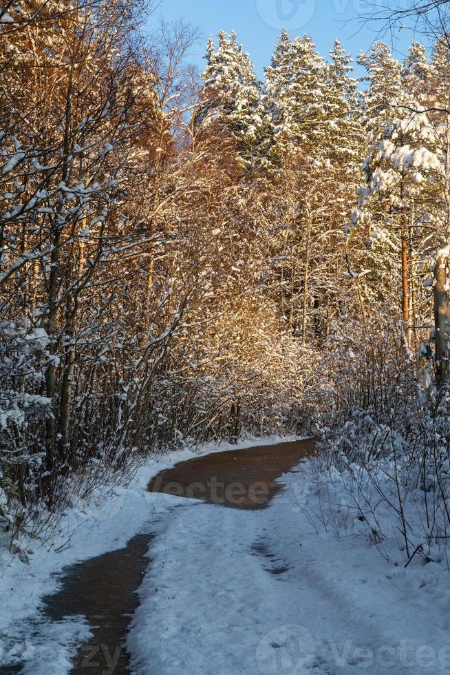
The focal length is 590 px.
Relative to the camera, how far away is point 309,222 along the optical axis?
96.1 ft

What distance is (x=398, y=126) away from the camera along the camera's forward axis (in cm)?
1284

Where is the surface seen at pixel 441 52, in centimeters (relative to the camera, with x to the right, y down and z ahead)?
(287, -378, 786)

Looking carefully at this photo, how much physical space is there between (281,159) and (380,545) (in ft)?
95.3

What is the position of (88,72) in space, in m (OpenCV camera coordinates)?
(-1.86, -3.61, 8.07)

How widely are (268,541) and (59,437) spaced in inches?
117

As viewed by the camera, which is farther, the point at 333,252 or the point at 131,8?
the point at 333,252

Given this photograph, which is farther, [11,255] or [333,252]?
[333,252]

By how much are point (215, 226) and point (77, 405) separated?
9735 millimetres

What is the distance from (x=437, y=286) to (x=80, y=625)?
434 inches

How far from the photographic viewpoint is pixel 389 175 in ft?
46.4

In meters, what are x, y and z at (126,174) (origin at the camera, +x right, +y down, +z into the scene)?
(-1.34, -2.23, 8.10)

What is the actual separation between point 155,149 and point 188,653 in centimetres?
1191

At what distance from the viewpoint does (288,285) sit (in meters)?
31.8

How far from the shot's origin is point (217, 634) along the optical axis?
4.31m

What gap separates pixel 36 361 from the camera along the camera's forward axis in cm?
709

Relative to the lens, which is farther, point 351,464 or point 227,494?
point 227,494

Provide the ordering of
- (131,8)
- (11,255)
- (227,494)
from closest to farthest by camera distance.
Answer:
(11,255) → (131,8) → (227,494)

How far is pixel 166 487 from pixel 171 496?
929 millimetres

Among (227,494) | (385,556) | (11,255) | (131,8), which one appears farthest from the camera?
(227,494)

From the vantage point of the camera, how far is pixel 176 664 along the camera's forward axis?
12.7 ft

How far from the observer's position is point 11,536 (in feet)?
19.4

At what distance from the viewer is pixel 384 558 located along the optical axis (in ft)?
18.2
